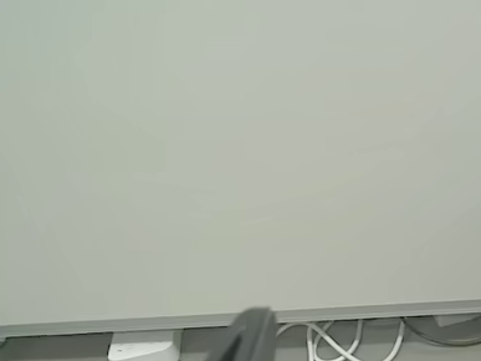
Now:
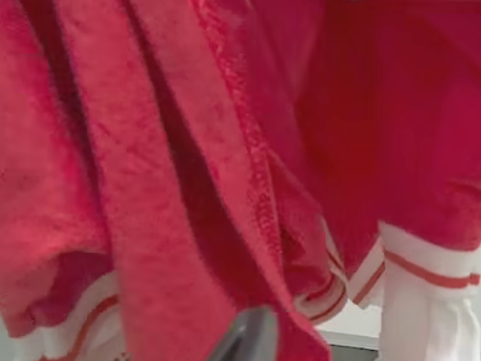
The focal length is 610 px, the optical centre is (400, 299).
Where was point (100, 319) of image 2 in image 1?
moved
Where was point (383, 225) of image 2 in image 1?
moved
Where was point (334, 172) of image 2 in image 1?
moved
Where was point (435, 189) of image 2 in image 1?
moved
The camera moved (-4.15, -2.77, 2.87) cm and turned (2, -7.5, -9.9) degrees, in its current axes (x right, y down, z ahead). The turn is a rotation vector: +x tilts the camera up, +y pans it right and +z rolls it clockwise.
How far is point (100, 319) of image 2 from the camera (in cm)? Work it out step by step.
Same point in image 1: it moved, so can't triangulate
Estimated depth ≈ 14.0 cm
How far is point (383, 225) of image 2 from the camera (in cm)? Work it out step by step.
Same point in image 1: it moved, so can't triangulate
Estimated depth ≈ 16.5 cm
